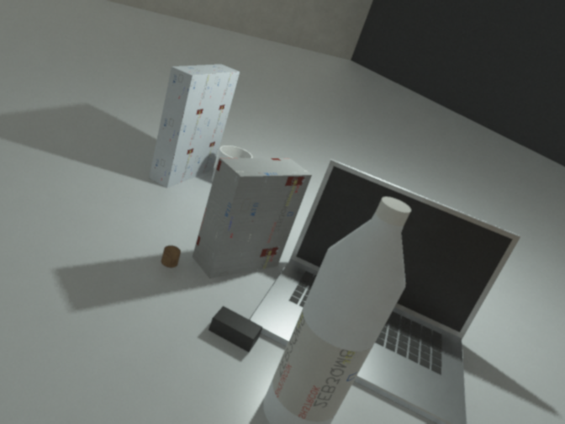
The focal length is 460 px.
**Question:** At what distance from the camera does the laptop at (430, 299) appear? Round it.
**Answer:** 85 cm.

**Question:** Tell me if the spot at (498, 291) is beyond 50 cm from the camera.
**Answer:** Yep.

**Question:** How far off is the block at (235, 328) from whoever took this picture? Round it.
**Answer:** 66 cm.

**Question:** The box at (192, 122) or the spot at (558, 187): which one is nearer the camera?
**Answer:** The box at (192, 122).

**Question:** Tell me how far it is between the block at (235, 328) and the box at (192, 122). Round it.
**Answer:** 51 cm.

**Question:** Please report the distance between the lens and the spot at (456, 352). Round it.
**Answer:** 81 cm.

